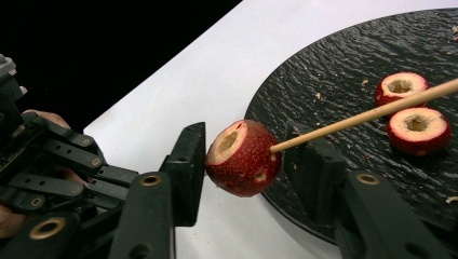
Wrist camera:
Someone facing the camera is told to glance toward the small red fruit seen at 401,84. With 12 o'clock straight ahead, should they glance nearer 3 o'clock or 9 o'clock?
9 o'clock
Which side, right or left, should the arm veer to avoid clipping the round black plate seen at 315,92?
Left
Would light from a torch held at the red cored fruit seen at 242,164 have to travel left or right across the picture to reach the small red fruit seen at 401,84?
Right
A shout from the camera bounces off each object. Which of the small red fruit seen at 401,84 or the red cored fruit seen at 242,164 sends its echo back slower?
The small red fruit
To make 'the red cored fruit seen at 242,164 is ___ the camera than the small red fruit seen at 401,84' false, which would you put in the blank, farther from or closer to?
Farther from
Zoomed in at the top of this image and scrolling down, which of the small red fruit seen at 401,84 or the red cored fruit seen at 242,164 comes into view first?
The small red fruit
